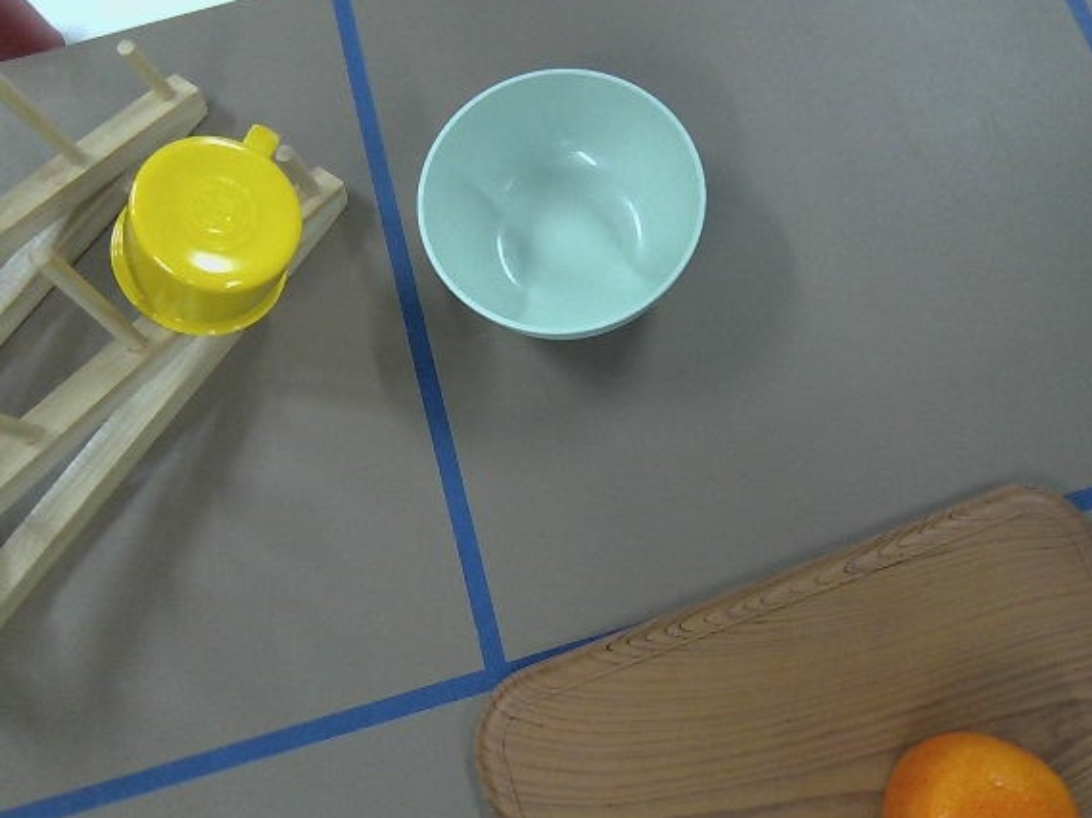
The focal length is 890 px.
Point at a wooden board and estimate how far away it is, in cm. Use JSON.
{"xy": [757, 713], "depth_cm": 39.7}
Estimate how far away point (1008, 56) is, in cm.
50.0
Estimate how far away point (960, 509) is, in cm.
42.3
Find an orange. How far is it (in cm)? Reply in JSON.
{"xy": [962, 786], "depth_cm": 34.5}
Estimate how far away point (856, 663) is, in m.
0.402
